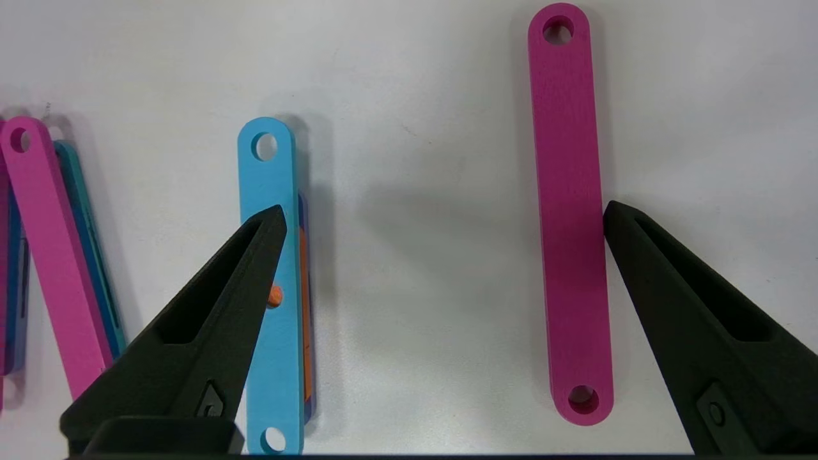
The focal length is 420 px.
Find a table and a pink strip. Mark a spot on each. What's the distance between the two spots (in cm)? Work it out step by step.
Table: at (445, 209), depth: about 13.9 cm
Pink strip: at (569, 218), depth: about 12.5 cm
Gap across the image: about 3.6 cm
Depth gap = 13.9 - 12.5 = 1.4 cm
Distance = sqrt(gap across the image^2 + depth gap^2) = sqrt(3.6^2 + 1.4^2) = 3.9 cm
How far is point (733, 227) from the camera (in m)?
0.122
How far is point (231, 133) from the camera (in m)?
0.153
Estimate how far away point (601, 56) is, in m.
0.128
